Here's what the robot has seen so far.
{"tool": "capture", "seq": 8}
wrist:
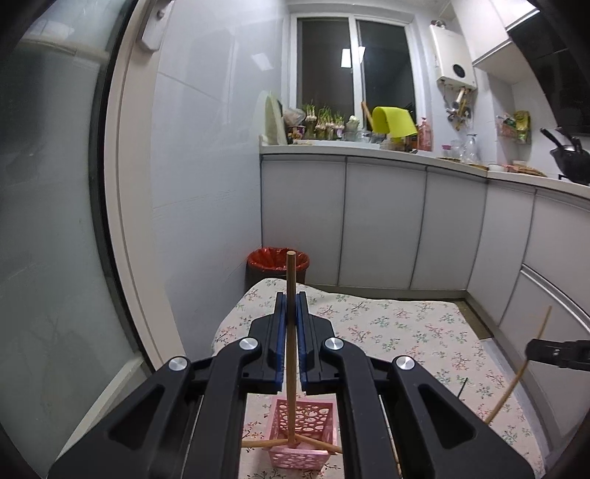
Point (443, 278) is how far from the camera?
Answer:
103.5 centimetres
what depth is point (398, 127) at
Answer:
105.8 centimetres
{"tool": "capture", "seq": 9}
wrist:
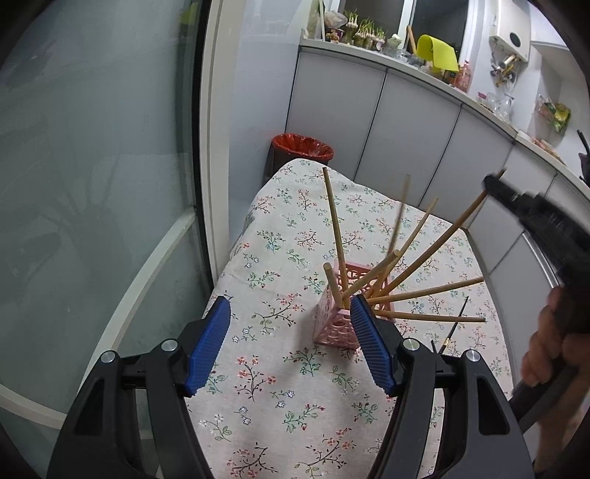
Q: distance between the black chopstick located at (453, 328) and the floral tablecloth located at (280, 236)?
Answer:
38.3 centimetres
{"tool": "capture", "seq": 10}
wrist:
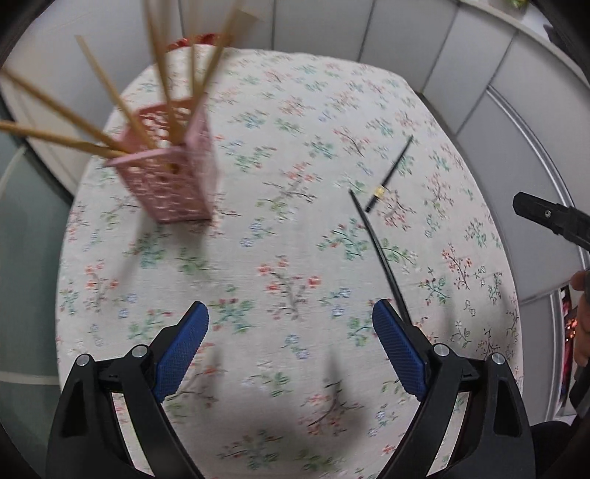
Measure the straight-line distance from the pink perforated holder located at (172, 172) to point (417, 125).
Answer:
39.4 centimetres
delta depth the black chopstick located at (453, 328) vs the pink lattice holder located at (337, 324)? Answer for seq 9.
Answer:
8.0 centimetres
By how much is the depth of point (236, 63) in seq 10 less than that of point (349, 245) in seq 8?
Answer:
71.5 centimetres
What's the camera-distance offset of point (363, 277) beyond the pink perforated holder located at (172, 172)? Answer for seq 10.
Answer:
5.8 centimetres
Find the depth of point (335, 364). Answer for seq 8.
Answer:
7.2 centimetres
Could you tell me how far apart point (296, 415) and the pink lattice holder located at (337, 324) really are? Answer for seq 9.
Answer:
12.5 centimetres
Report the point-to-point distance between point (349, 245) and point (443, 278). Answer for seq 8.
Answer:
58.5 centimetres
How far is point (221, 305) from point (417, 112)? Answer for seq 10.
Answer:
46.4 centimetres
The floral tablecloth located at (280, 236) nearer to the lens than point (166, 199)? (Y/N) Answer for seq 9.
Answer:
N
